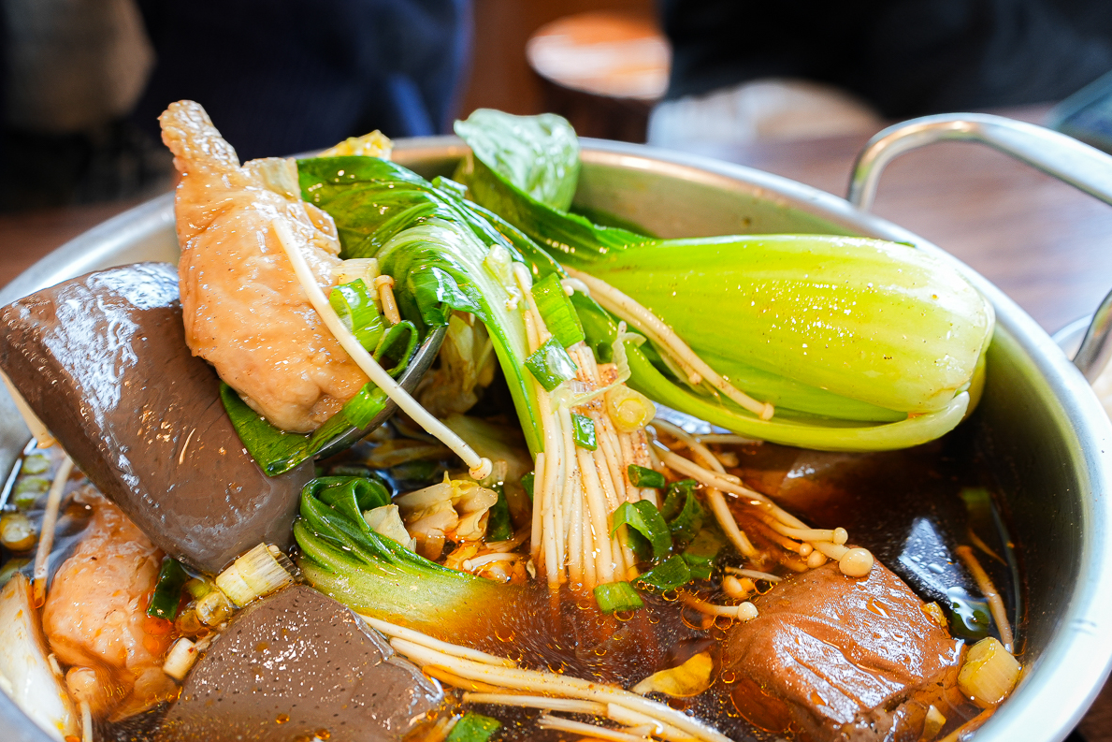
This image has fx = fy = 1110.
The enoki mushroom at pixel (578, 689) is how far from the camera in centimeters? 22.2 cm
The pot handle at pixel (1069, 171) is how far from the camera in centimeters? 25.2 cm
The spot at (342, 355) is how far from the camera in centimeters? 22.5 cm
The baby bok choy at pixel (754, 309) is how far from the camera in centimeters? 25.3 cm
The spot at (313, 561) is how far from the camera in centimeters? 23.9 cm
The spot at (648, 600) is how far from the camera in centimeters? 24.5 cm
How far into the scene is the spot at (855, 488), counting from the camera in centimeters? 27.0 cm
